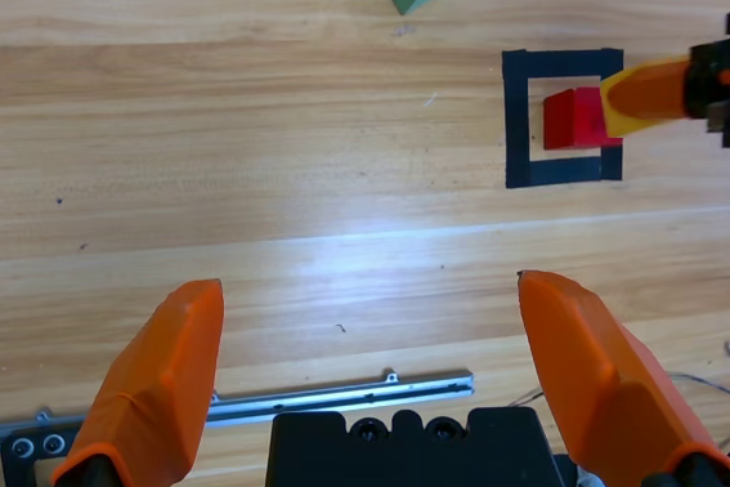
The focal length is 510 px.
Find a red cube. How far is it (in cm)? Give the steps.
Location: (572, 112)
Opposite edges: (582, 88), (582, 148)
Size in the image = 148 - 88 = 60 px
True size: about 4.1 cm
Distance = focal length * true size / size in the image = 510 * 4.1 / 60 = 34.9 cm
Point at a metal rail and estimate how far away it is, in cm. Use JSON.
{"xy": [392, 391], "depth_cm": 38.6}
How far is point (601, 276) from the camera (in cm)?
41.6
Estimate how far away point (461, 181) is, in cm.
38.7
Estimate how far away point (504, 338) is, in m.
0.41
